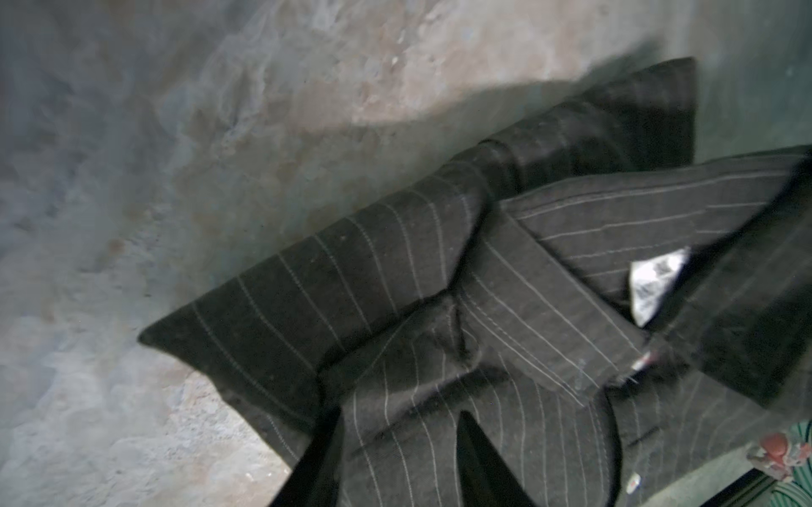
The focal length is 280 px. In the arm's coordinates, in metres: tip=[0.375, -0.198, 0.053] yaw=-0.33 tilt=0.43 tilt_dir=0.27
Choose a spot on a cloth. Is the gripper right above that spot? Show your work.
Cloth: pixel (452, 301)
Spot straight below the gripper: (386, 398)
Error right in the picture ≈ 0.031 m
Error up in the picture ≈ 0.029 m
Picture right, in the arm's axes = (cos(yaw), sin(yaw)) = (cos(-0.33), sin(-0.33)) = (0.946, -0.324)
Picture up, in the arm's axes = (-sin(yaw), cos(yaw)) = (0.324, 0.946)
Move = error right × picture right + error up × picture up = 0.031 × (0.946, -0.324) + 0.029 × (0.324, 0.946) = (0.039, 0.017) m
Target = tip + move = (0.375, -0.198) + (0.039, 0.017) = (0.414, -0.181) m
Length of the move = √(0.039² + 0.017²) = 0.043 m
Lined up (within 0.02 m)? 0.043 ≥ 0.02, so no
